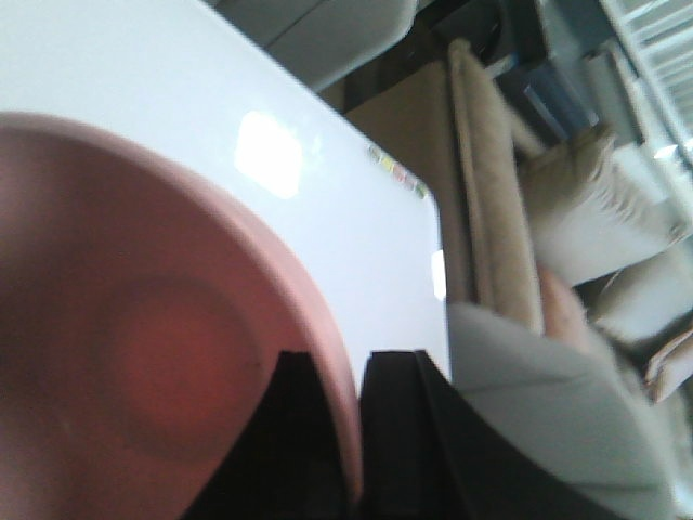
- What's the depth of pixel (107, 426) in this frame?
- 16.1 centimetres
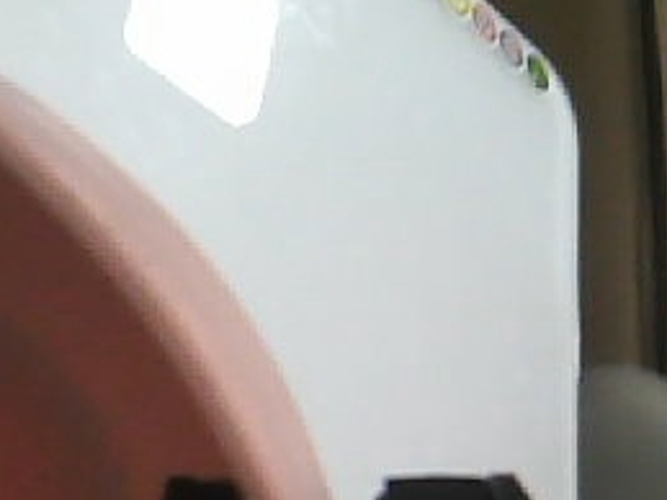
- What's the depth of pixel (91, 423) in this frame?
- 15.2 centimetres
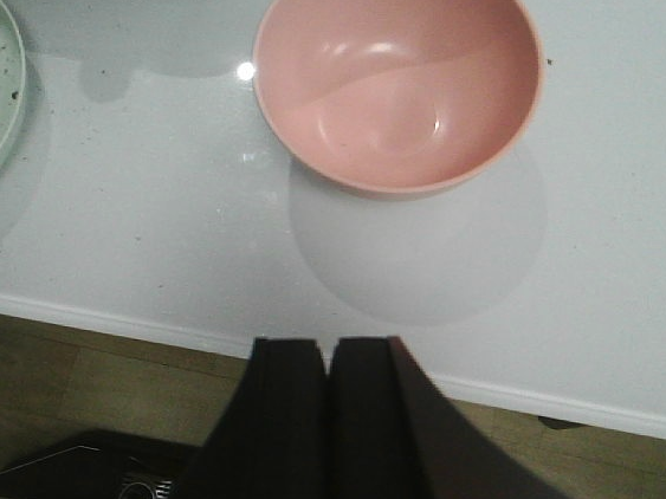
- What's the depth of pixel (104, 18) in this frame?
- 34.8 centimetres
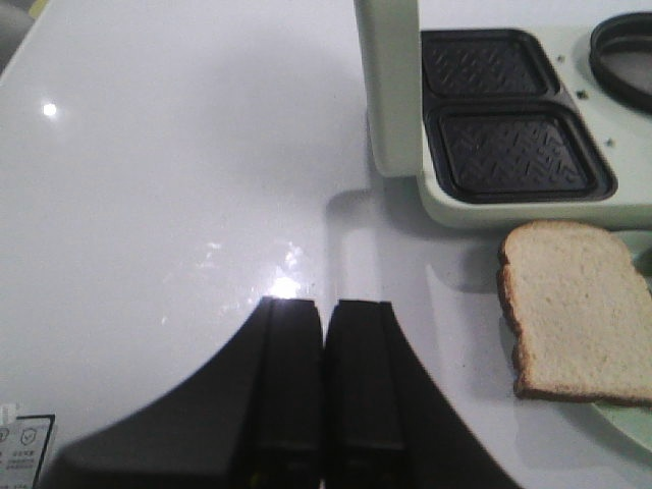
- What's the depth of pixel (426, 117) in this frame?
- 43.4 centimetres
